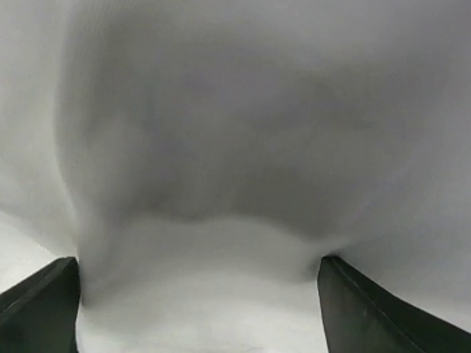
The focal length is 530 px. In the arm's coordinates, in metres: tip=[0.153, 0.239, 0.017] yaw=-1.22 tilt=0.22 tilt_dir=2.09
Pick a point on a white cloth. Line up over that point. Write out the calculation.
White cloth: pixel (197, 84)
Where the gripper would land: (199, 256)
Error right in the image: about 0.000 m
Error up in the image: about 0.056 m
Image right, in the arm's axes = (cos(yaw), sin(yaw)) = (cos(-1.22), sin(-1.22)) = (0.344, -0.939)
Image up, in the arm's axes = (-sin(yaw), cos(yaw)) = (0.939, 0.344)
Move = error right * image right + error up * image up = 0.000 * (0.344, -0.939) + 0.056 * (0.939, 0.344) = (0.053, 0.019) m
Goal = tip + move = (0.153, 0.239) + (0.053, 0.019) = (0.206, 0.258) m
Distance to move = sqrt(0.053^2 + 0.019^2) = 0.056 m
Lined up already (within 0.02 m)? 0.056 >= 0.02, so no
